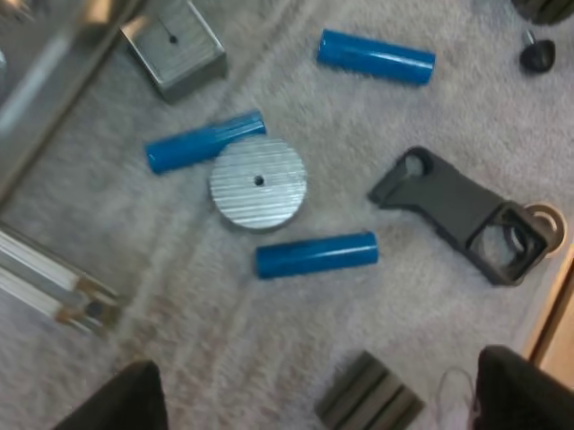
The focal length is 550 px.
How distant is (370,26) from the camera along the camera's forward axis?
0.32 m

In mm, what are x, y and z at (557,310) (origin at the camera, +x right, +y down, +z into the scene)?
(144, 48, 307)

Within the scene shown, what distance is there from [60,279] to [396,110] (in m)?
0.20

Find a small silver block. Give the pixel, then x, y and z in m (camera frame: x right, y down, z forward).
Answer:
(175,46), at (-0.064, -0.093, 0.286)

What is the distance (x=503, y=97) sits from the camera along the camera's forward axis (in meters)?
0.32

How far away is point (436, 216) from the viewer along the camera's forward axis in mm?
296

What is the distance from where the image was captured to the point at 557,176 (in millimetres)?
314

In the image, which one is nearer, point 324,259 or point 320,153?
point 324,259

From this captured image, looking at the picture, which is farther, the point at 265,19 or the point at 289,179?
the point at 265,19

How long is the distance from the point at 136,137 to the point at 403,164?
0.15 metres

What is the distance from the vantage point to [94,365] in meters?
0.29

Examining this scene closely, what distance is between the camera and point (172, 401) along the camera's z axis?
0.29m

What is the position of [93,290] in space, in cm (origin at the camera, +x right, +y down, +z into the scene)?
(-10.5, 3.4, 28.1)

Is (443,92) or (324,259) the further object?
(443,92)

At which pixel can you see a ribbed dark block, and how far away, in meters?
(368, 404), 0.261 meters

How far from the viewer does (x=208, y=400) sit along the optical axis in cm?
29.2

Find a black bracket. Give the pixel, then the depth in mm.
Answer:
(466,216), 295 mm

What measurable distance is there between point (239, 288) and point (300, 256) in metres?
0.04

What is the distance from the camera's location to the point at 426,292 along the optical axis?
304 mm

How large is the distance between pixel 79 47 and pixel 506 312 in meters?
0.26
